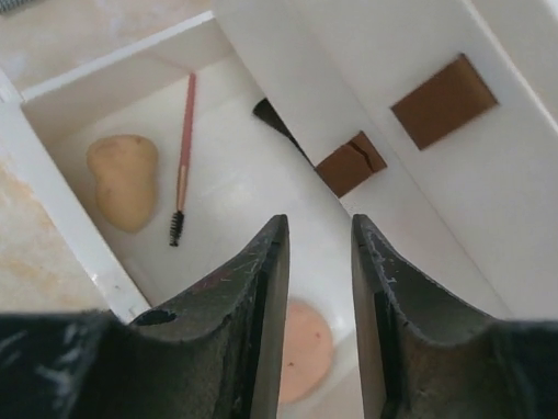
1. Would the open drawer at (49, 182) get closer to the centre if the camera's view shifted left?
yes
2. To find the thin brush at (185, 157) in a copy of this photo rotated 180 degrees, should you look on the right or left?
right
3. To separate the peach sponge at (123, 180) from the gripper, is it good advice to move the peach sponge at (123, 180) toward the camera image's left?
yes
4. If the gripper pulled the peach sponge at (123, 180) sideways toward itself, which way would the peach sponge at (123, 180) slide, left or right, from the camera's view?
right
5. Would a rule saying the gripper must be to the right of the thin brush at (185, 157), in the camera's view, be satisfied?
yes
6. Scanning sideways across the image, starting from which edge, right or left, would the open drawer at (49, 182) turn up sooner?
left
